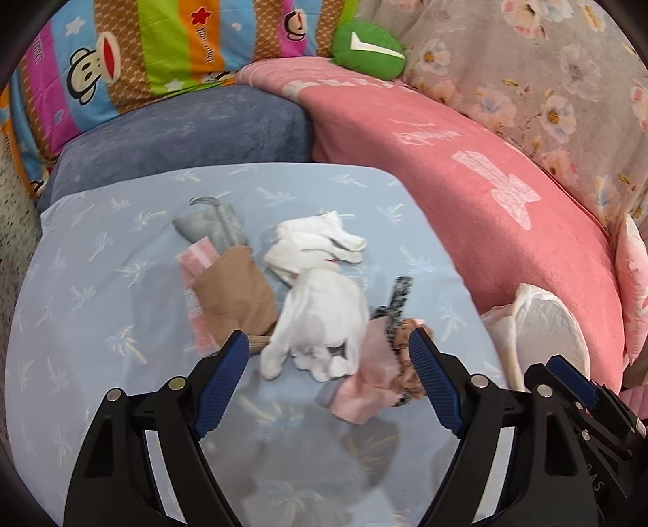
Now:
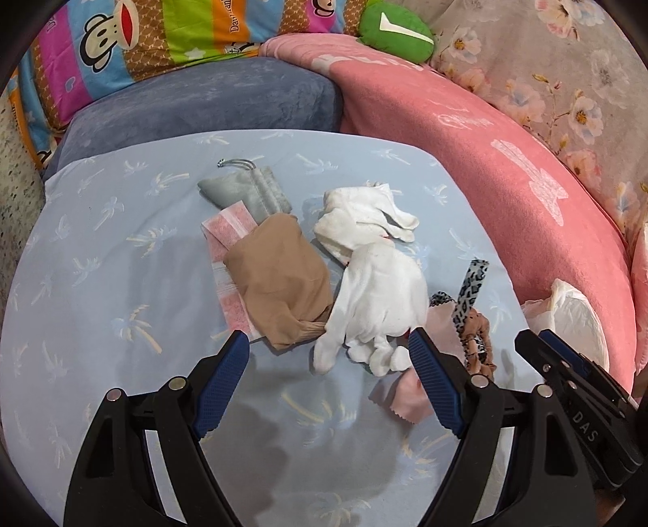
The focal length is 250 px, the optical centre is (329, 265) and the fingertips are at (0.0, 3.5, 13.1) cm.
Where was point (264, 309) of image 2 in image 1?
[221, 326]
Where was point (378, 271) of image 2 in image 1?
[314, 291]
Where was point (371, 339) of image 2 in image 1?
[308, 349]
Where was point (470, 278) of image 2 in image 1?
[396, 294]
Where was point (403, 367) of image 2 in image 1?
[340, 374]
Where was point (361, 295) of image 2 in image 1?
[301, 313]
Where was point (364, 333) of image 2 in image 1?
[301, 345]
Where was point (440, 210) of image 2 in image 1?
[393, 229]
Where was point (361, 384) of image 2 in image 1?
[307, 388]
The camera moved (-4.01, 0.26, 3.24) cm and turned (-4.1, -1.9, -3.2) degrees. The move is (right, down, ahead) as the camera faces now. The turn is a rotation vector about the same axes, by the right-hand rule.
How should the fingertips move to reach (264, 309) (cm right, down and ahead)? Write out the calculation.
Match in image 1: (221, 326)
Lens distortion: too large to triangulate
Depth by eye ≈ 14.1 cm
Right of the camera ≈ -3.8 cm
Down from the camera ≈ 2.6 cm
Offset = (right, down, depth) − fingertips = (-3.8, 2.6, 14.1) − (0.0, 3.5, 13.1) = (-3.8, -0.9, 1.0) cm
Between the fingers? maybe
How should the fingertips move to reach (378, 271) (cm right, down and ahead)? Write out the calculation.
Match in image 1: (314, 291)
Lens distortion: small
Corrected for the turn = (314, 291) rotated by (4.1, 1.9, 3.2) degrees = (321, 272)
Parallax in x = 321 − 378 = -57 px
Pixels from centre = 321 − 329 = -8 px
Depth = (focal length × move right − pixels from centre × move ahead) / parallax = (250 × (-4.01) − (-8) × 3.24) / (-57) = (-1002.5 − (-25.92)) / (-57) = -976.58 / (-57) = 17.1 cm
Right of the camera = (x − centre x) × depth / focal length = (378 − 329) × 17.1 / 250 = 3.4 cm
Down from the camera = (y − centre y) × depth / focal length = (271 − 265) × 17.1 / 250 = 0.4 cm
Offset = (right, down, depth) − fingertips = (3.4, 0.4, 17.1) − (0.0, 3.5, 13.1) = (3.4, -3.1, 4.0) cm
Between the fingers? no
